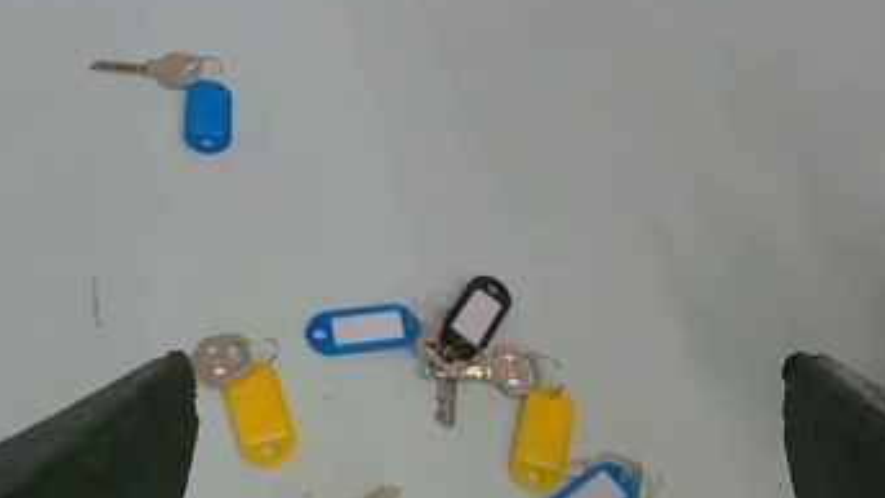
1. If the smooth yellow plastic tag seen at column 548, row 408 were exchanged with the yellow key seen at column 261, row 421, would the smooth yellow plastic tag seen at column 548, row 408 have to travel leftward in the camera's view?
yes
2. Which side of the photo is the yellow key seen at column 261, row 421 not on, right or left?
right
